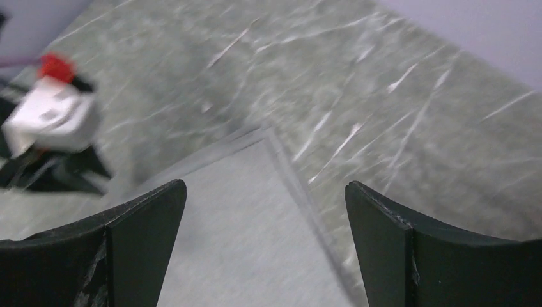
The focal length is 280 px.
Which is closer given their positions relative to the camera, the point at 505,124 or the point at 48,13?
the point at 505,124

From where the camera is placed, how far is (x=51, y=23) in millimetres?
483

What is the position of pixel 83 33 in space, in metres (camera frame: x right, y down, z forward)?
(-0.336, -0.207, 0.479)

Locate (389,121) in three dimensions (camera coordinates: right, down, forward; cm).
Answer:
(14.0, -3.7, 34.2)

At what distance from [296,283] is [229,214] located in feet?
0.374

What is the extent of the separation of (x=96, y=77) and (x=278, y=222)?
1.242 ft

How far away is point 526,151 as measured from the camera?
1.001 feet

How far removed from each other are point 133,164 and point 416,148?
14.85 inches

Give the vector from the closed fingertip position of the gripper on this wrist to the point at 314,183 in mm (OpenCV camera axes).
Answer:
(52, 19, 191)

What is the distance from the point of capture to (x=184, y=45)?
431 mm

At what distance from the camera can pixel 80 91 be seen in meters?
0.221

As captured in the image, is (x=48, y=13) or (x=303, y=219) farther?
(x=48, y=13)

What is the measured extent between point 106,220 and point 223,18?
41.0cm

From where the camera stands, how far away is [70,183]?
30.0 centimetres

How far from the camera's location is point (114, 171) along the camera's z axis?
1.301 feet

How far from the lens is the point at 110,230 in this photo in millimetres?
83

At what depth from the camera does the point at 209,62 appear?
41.4 cm

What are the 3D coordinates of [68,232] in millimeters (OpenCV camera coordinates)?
(-61, 24, 81)

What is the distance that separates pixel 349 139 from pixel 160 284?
0.277m

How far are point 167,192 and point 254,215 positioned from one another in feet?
0.739

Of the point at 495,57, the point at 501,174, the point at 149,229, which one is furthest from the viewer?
the point at 495,57

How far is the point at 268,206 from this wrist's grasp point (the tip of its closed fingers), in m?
0.200

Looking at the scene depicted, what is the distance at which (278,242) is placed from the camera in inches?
12.99

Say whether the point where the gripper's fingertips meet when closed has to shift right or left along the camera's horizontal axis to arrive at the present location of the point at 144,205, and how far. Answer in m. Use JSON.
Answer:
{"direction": "left", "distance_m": 0.045}

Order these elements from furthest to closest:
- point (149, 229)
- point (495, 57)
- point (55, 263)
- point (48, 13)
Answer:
point (48, 13) → point (495, 57) → point (149, 229) → point (55, 263)

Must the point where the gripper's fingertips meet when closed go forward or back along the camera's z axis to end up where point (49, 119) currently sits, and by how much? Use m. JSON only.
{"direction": "forward", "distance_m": 0.052}

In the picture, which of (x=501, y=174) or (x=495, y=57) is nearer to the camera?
(x=501, y=174)
